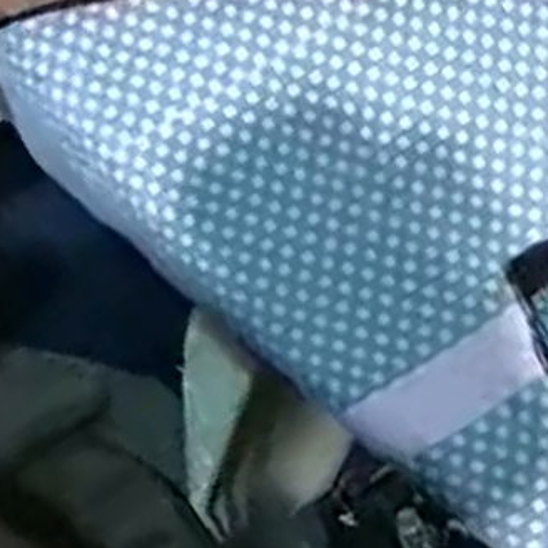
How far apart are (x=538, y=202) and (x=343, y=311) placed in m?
0.06

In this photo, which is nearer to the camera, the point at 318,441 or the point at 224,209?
the point at 224,209

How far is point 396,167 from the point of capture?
1.010 ft

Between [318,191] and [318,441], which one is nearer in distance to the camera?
[318,191]

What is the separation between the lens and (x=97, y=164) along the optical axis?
1.041ft

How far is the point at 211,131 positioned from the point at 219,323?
0.742 feet

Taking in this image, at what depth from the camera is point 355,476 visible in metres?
0.89

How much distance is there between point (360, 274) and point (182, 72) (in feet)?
0.23

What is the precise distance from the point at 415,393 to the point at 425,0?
103 millimetres

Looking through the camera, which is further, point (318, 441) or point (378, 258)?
point (318, 441)

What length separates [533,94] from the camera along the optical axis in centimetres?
30.9

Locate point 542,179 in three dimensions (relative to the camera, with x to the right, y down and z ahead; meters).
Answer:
(0.069, -0.024, 0.305)

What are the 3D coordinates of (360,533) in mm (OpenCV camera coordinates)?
(64, 192, 885)

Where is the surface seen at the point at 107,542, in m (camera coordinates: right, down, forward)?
(-0.061, 0.099, 0.447)

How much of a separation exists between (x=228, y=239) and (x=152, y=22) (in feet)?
0.20

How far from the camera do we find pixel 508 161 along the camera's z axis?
307mm

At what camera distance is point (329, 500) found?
2.932 feet

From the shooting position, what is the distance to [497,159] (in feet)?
1.01

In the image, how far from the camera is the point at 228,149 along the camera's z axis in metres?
0.31

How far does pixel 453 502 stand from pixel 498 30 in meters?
0.12

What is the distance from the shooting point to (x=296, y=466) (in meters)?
0.82
